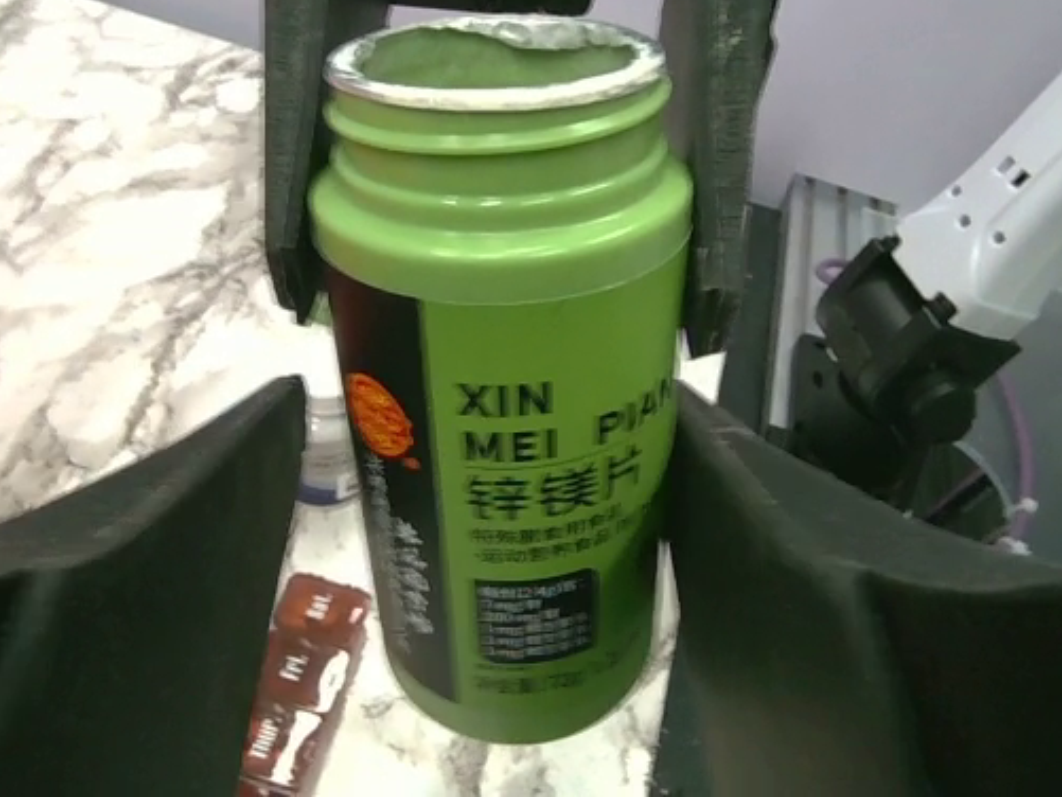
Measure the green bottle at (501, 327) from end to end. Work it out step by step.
Real size ≈ 10.5 cm
Endpoints: (501, 18), (501, 740)
Apparent size = 740 − 18 = 722 px
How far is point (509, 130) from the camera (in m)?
0.09
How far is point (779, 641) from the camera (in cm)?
7.9
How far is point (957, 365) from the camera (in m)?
0.40
